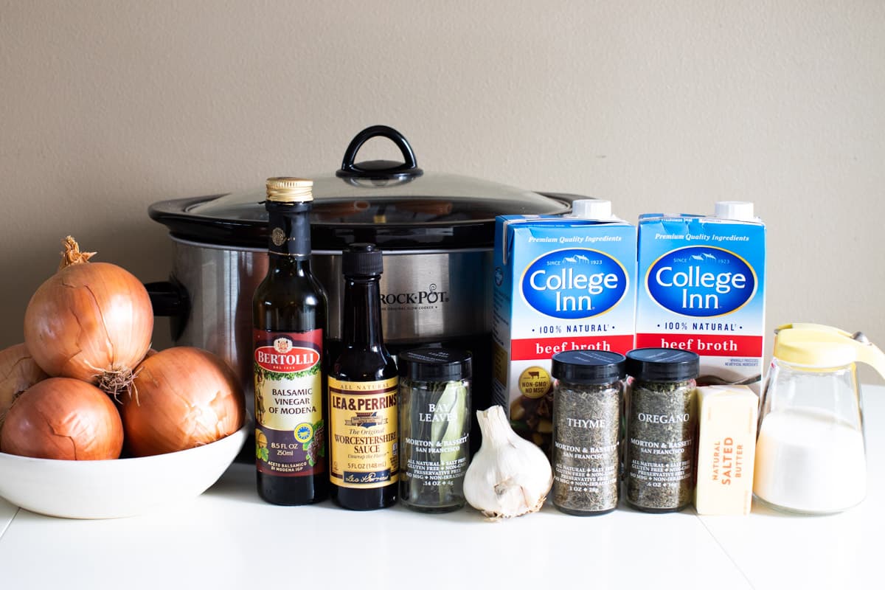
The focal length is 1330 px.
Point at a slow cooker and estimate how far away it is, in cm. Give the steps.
Position in the image: (346, 214)
Edges: (147, 285), (569, 211)
Span in the image = √((569 − 147)² + (285 − 211)²) = 428 px
Actual span ≈ 32.9 cm
Distance = focal length × actual span ÷ span in the image = 1330 × 32.9 ÷ 428 = 102.2 cm
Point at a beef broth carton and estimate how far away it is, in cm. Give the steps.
Position in the image: (557, 302)
Edges: (513, 428), (593, 200)
Span in the image = √((593 − 513)² + (428 − 200)²) = 242 px
Actual span ≈ 17.4 cm
Distance = focal length × actual span ÷ span in the image = 1330 × 17.4 ÷ 242 = 95.6 cm
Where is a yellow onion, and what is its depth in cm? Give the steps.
Position in the image: (88, 321)
Edges: (63, 242), (115, 394)
Span in the image = √((115 − 63)² + (394 − 242)²) = 161 px
Actual span ≈ 11.2 cm
Distance = focal length × actual span ÷ span in the image = 1330 × 11.2 ÷ 161 = 92.5 cm
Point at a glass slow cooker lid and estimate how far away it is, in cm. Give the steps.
Position in the image: (368, 207)
Edges: (152, 214), (570, 200)
Span in the image = √((570 − 152)² + (214 − 200)²) = 418 px
Actual span ≈ 32.9 cm
Distance = focal length × actual span ÷ span in the image = 1330 × 32.9 ÷ 418 = 104.7 cm
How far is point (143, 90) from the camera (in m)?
1.225
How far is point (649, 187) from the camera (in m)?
1.260
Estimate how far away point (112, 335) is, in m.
0.925
